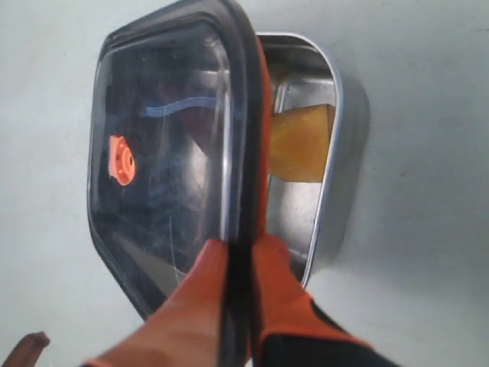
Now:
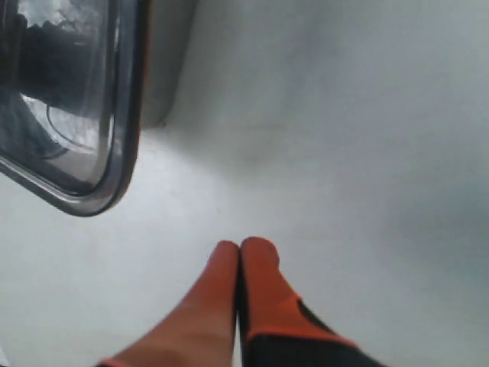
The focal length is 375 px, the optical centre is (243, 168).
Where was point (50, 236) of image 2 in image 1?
hidden
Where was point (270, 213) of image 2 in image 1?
out of view
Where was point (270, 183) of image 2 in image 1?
out of view
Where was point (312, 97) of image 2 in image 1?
[453, 320]
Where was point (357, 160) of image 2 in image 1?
out of view
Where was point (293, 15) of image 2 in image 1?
[438, 249]
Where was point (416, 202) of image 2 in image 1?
out of view
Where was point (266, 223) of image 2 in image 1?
out of view
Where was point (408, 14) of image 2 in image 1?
out of view
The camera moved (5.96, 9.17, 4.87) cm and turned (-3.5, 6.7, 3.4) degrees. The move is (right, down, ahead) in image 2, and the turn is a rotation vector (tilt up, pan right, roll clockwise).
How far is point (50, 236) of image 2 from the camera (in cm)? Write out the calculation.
Same point in image 1: hidden, so can't triangulate
Depth by eye ≈ 30.1 cm
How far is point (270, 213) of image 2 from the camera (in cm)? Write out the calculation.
Same point in image 1: out of view, so can't triangulate
Depth by eye ≈ 18.4 cm
